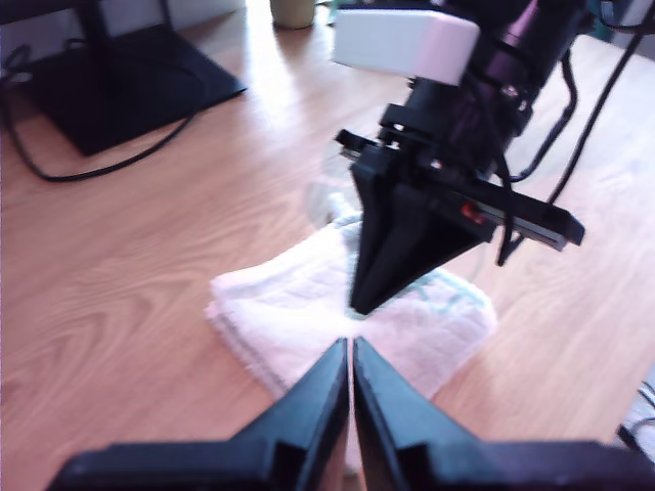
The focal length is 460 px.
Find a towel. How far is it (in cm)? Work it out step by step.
Location: (278, 311)
Edges: (284, 252), (431, 396)
Span in the image = √((431 − 284)² + (396 − 252)²) = 206 px
Actual span ≈ 14.0 cm
Distance = focal length × actual span / span in the image = 460 × 14.0 / 206 = 31.3 cm
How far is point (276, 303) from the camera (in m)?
0.309
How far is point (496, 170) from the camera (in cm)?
24.9
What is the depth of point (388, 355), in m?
0.295
